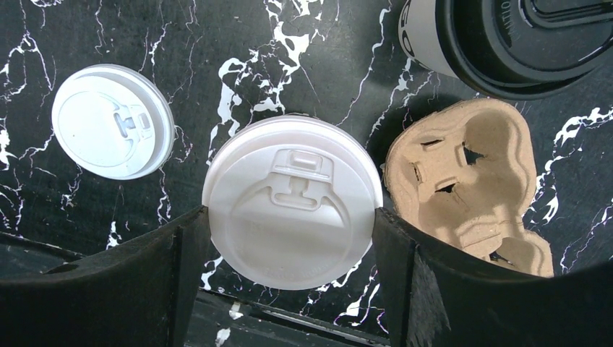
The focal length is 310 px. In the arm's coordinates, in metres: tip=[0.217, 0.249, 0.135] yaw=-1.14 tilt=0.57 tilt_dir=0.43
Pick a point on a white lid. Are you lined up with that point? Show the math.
White lid: pixel (292, 194)
Where the gripper would land: (290, 213)
Error right in the image ≈ 0.001 m
Error up in the image ≈ 0.009 m
Image right, in the arm's axes = (cos(yaw), sin(yaw)) = (cos(-1.14), sin(-1.14)) = (0.418, -0.909)
Image up, in the arm's axes = (-sin(yaw), cos(yaw)) = (0.909, 0.418)
Move = error right * image right + error up * image up = 0.001 * (0.418, -0.909) + 0.009 * (0.909, 0.418) = (0.009, 0.003) m
New position = tip + move = (0.217, 0.249) + (0.009, 0.003) = (0.226, 0.252) m
Distance to move = sqrt(0.009^2 + 0.003^2) = 0.009 m
Lined up (within 0.02 m)? 0.009 < 0.02, so yes
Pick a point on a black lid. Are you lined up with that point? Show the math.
Black lid: pixel (520, 50)
Where the gripper would land: (290, 213)
Error right in the image ≈ 0.097 m
Error up in the image ≈ 0.073 m
Image right, in the arm's axes = (cos(yaw), sin(yaw)) = (cos(-1.14), sin(-1.14)) = (0.418, -0.909)
Image up, in the arm's axes = (-sin(yaw), cos(yaw)) = (0.909, 0.418)
Move = error right * image right + error up * image up = 0.097 * (0.418, -0.909) + 0.073 * (0.909, 0.418) = (0.107, -0.058) m
New position = tip + move = (0.217, 0.249) + (0.107, -0.058) = (0.324, 0.191) m
Distance to move = sqrt(0.107^2 + (-0.058)^2) = 0.122 m
Lined up (within 0.02 m)? 0.122 >= 0.02, so no
